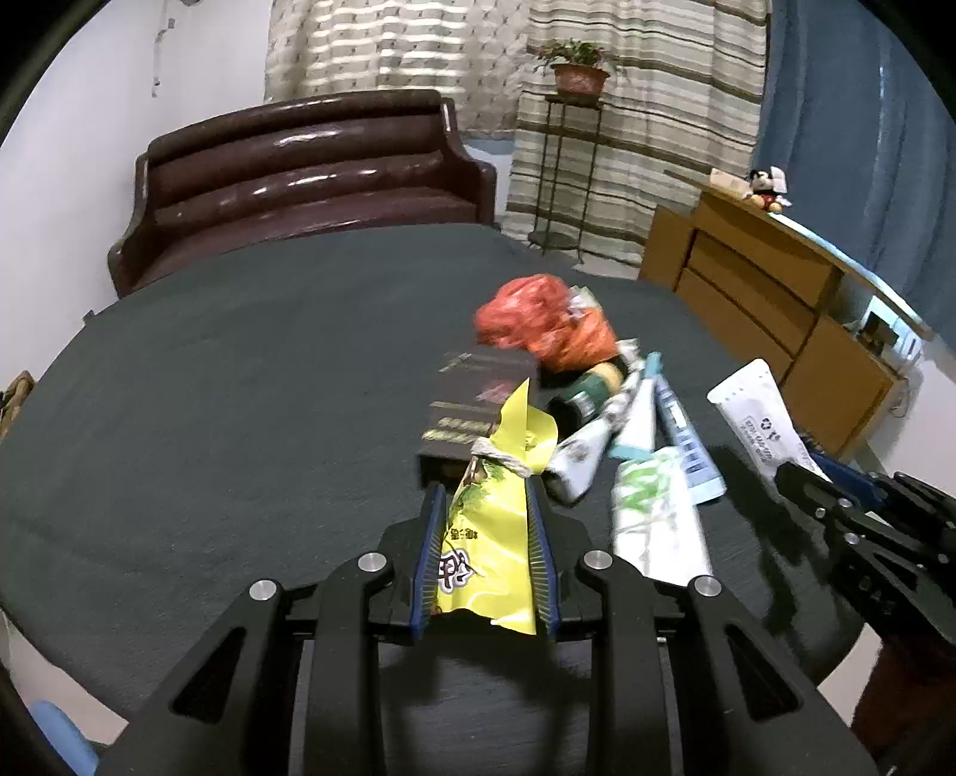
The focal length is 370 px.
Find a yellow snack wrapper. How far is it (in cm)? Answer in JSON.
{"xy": [483, 567], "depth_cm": 9.5}
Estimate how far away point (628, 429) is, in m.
0.191
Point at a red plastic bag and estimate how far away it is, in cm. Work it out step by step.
Position in the image: (529, 313)
Opposite edges: (493, 299), (617, 349)
Span in pixels = √((617 − 493)² + (349 − 299)²) = 134 px
Actual span ≈ 8.4 cm
Depth = focal length × actual span / span in pixels = 370 × 8.4 / 134 = 23.2 cm
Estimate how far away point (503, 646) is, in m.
0.113
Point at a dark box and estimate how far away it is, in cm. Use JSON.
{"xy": [476, 381], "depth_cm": 19.2}
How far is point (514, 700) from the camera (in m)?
0.096
